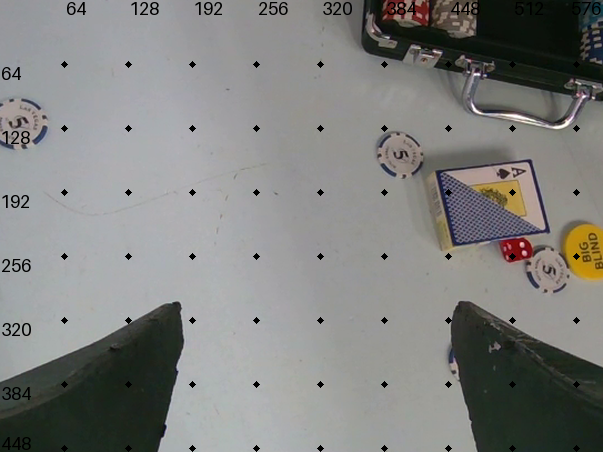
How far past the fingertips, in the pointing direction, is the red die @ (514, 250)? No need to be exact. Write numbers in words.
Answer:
eighteen centimetres
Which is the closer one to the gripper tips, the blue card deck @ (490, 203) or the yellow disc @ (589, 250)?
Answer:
the blue card deck
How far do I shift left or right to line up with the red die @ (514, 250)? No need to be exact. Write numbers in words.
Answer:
right: seventeen centimetres
